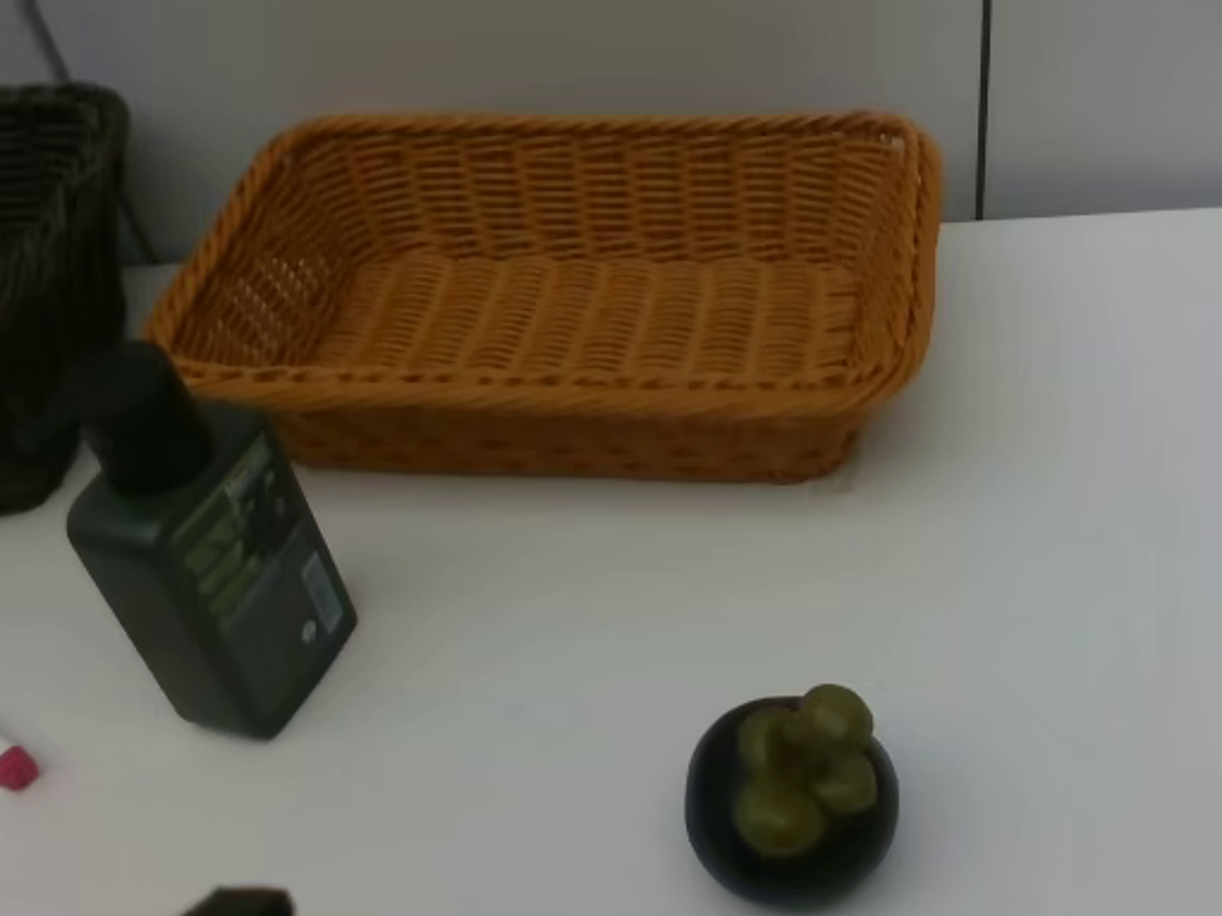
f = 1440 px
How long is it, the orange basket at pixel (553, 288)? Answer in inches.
12.6 inches
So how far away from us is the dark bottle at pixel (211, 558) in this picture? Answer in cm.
44.2 centimeters
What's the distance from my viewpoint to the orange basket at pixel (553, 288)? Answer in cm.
67.9 centimeters
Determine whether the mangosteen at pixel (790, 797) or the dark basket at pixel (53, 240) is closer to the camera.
The mangosteen
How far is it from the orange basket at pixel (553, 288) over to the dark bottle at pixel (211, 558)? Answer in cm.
28.0 centimeters
